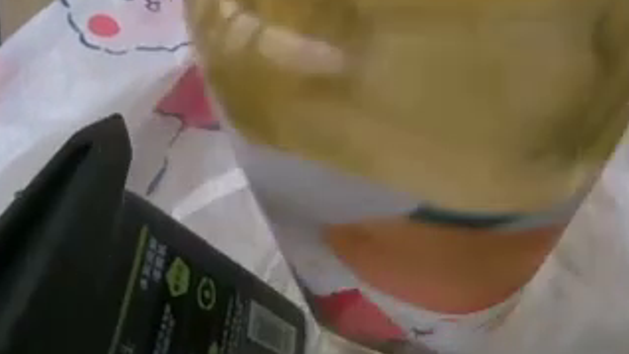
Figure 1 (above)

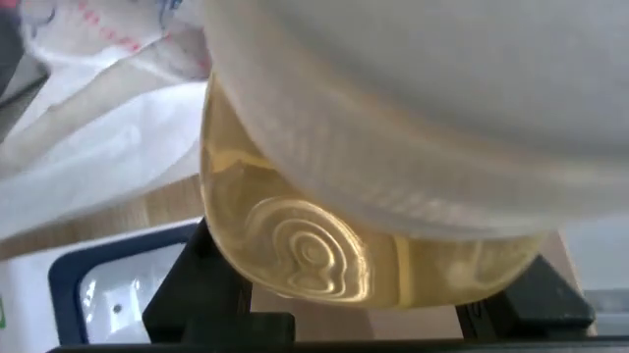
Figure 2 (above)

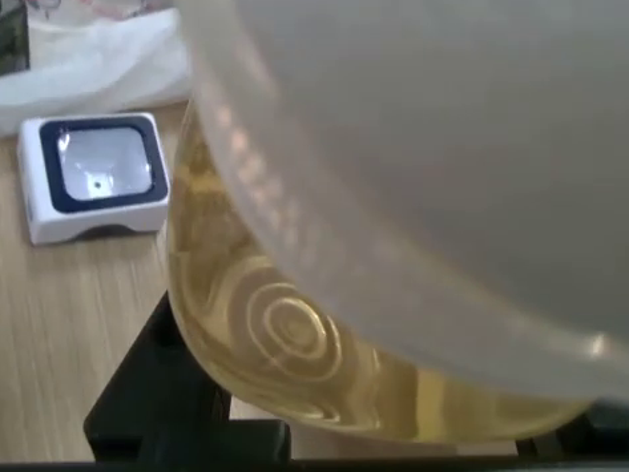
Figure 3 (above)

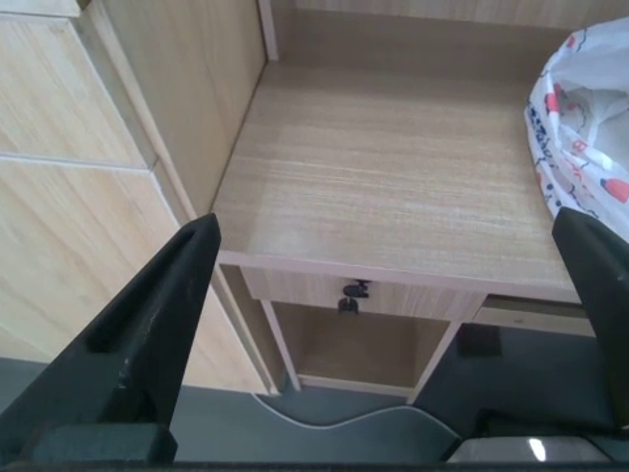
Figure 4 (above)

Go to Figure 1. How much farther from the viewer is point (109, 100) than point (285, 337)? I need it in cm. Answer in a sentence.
Subtracting the depth of point (285, 337) from that of point (109, 100) gives 3.5 cm.

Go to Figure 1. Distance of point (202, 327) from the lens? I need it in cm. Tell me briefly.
The image puts point (202, 327) at a depth of 15.2 cm.

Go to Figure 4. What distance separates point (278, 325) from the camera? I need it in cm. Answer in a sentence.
From where the picture was taken, point (278, 325) is about 68.4 cm away.

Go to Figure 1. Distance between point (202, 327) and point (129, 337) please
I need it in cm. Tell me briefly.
The estimated distance from point (129, 337) to point (202, 327) is 2.5 cm.

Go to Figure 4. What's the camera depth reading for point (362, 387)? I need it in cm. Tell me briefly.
Point (362, 387) appears at a camera distance of 96.6 cm.

